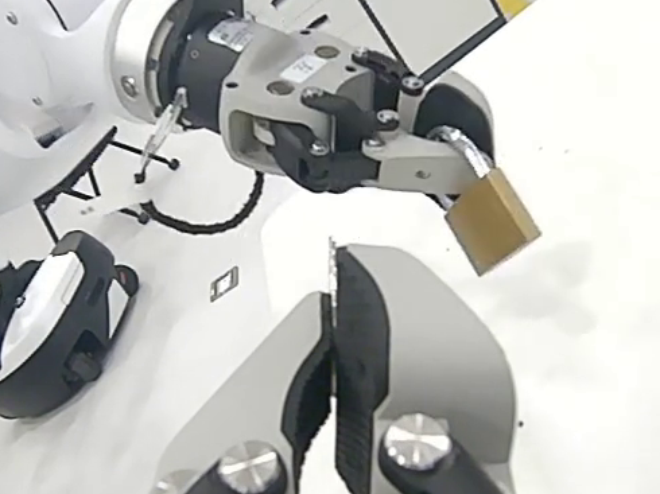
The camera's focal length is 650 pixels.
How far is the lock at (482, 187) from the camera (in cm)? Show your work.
True span ~ 2.8 cm
Edge pixels: (447, 210), (504, 174)
Span in the image = sqrt((504 - 447)**2 + (210 - 174)**2) = 67 px
Depth = focal length * true span / span in the image = 650 * 2.8 / 67 = 27.2 cm
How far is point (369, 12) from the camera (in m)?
2.082
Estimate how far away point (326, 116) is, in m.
0.272
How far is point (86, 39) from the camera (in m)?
0.307
